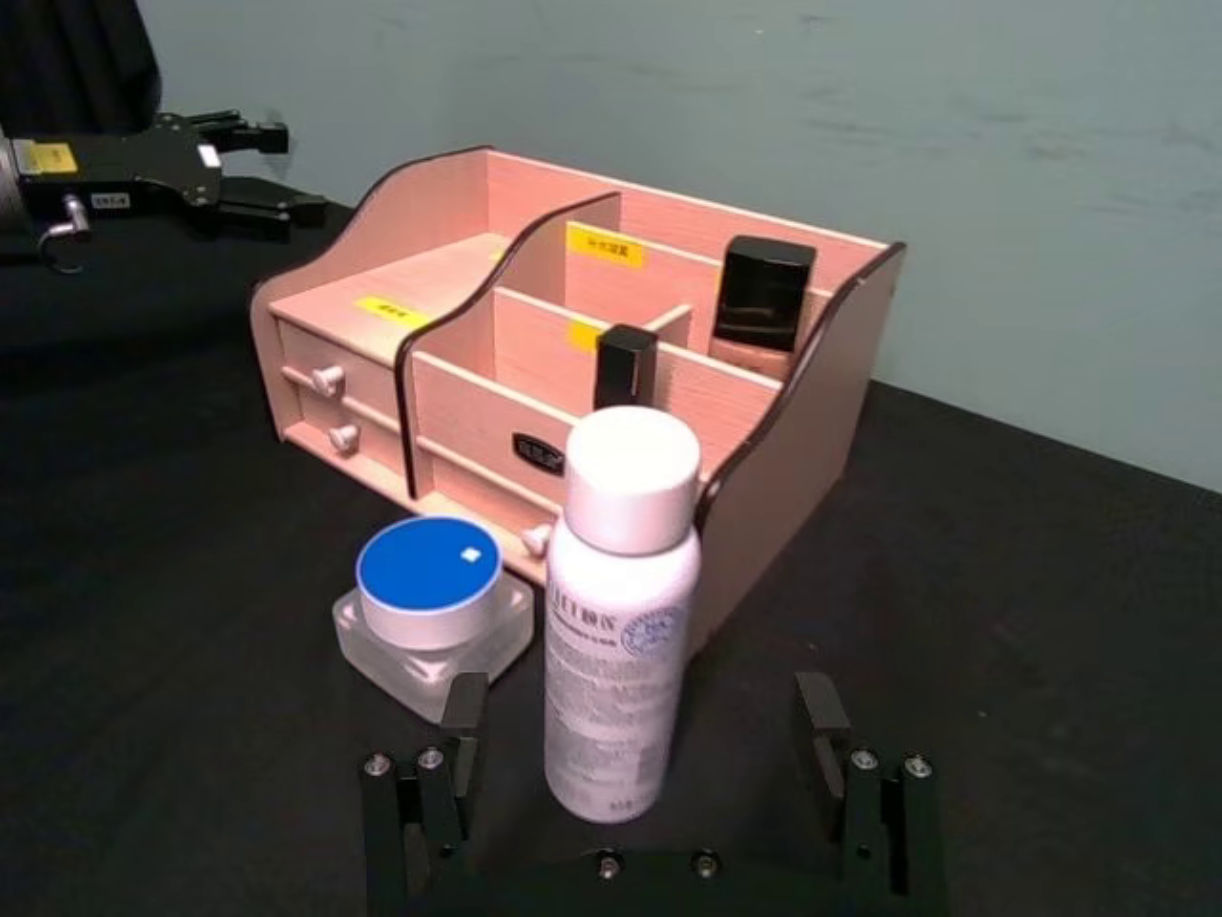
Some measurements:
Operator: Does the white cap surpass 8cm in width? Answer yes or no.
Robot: no
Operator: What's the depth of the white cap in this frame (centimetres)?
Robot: roughly 19.2cm
